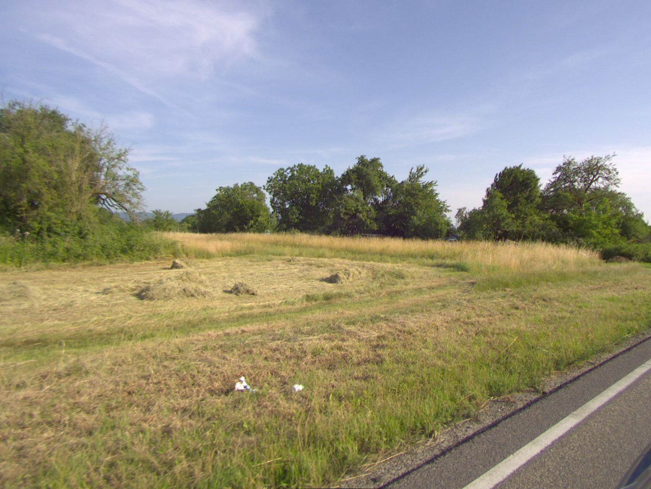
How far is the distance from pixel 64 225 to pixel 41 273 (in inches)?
187

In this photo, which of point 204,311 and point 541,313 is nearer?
point 541,313

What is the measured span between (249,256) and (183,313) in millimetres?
15122

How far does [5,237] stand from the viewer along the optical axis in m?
19.8

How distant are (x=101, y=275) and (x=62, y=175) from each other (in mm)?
9126

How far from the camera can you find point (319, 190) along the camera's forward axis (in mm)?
61034

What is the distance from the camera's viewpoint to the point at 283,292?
13.0 m

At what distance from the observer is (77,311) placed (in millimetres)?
9396

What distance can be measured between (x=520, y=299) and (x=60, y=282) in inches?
583

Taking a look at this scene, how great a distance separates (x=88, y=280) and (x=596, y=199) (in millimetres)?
47459

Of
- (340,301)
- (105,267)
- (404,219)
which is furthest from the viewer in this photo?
(404,219)

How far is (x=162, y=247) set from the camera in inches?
930

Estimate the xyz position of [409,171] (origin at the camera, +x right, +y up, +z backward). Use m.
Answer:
(9.85, 8.13, -46.40)

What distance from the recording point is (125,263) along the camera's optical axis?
21.3 meters

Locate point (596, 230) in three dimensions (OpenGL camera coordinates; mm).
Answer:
(25773, 1294, -37384)

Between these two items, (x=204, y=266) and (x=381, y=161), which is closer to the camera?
(x=204, y=266)

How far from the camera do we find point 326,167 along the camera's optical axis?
215ft

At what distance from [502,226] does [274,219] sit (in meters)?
31.3

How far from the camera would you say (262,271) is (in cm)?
1747

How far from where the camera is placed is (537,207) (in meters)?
39.5

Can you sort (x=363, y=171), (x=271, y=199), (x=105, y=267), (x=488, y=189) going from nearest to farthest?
(x=105, y=267), (x=488, y=189), (x=363, y=171), (x=271, y=199)

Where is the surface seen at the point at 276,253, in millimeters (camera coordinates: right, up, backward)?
(-3116, -561, -26088)

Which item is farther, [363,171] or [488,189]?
[363,171]
